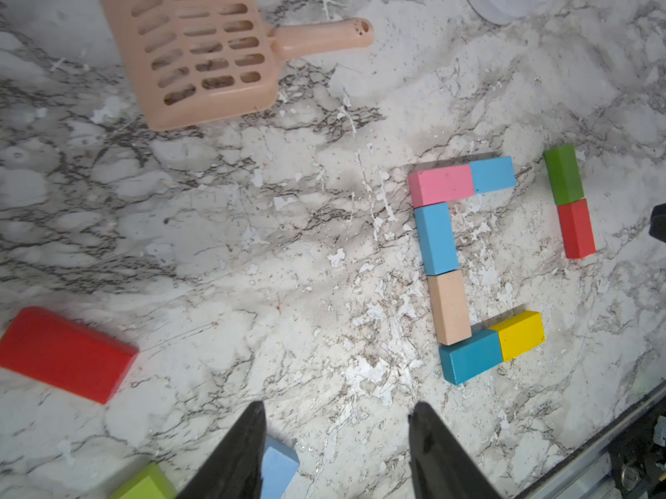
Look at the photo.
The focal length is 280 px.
**What lateral and vertical jog brings the TCP onto the line toward the light blue block located at (x=492, y=174)?
1. left 153 millimeters and down 30 millimeters 2. right 153 millimeters and down 30 millimeters 3. left 153 millimeters and up 30 millimeters 4. right 153 millimeters and up 30 millimeters**
4

**Where does the red block located at (x=48, y=349) sit laterally compared with the fingertips?
1. right 162 millimeters 2. left 162 millimeters**
2

**how far forward along the tool axis is the red block located at (x=48, y=349) relative to the finger tips
1. 254 millimeters 2. 56 millimeters 3. 153 millimeters 4. 92 millimeters**
2

**How much does the wrist need to advance for the fingertips to be even with the light blue block located at (x=492, y=174)?
1. 217 millimeters 2. 378 millimeters 3. 658 millimeters 4. 1145 millimeters**
1

**I want to know the distance between the gripper fingertips and the grey-blue block located at (x=433, y=224).
1. 322 millimeters 2. 536 millimeters 3. 194 millimeters**
3

